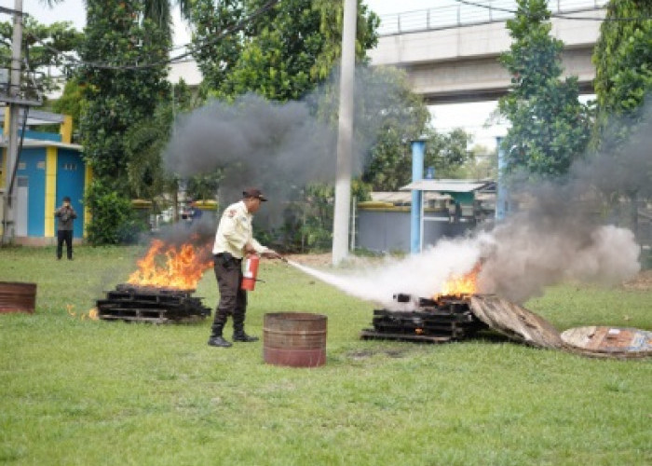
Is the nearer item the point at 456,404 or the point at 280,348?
the point at 456,404

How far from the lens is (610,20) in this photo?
20.3m

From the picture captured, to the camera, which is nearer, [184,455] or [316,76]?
[184,455]

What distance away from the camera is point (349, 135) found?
21.3 metres

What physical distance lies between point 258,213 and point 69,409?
19.4 meters

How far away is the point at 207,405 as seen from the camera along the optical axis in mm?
6766

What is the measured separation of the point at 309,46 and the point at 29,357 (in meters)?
20.2

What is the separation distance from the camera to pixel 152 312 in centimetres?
1169

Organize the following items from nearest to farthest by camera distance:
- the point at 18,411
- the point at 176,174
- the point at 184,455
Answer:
the point at 184,455 < the point at 18,411 < the point at 176,174

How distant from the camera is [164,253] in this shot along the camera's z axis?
41.3 ft

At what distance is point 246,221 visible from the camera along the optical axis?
34.4 ft

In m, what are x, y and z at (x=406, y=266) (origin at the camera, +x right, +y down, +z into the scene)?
(1.26, 0.52, 12.34)

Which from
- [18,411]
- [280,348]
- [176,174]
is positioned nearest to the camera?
[18,411]

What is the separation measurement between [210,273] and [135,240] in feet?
35.7

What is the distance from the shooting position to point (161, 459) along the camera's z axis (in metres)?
5.26

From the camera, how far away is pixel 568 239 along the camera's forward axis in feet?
38.5

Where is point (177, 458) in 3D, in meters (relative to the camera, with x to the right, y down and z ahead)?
(-1.00, 1.51, 5.32)

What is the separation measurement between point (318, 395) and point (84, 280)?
471 inches

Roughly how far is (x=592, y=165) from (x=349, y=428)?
34.4 feet

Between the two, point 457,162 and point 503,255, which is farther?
point 457,162

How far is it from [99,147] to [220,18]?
7.20 meters

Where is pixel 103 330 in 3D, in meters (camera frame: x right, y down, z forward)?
(-3.03, 1.33, 10.78)

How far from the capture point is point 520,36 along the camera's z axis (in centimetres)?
2208
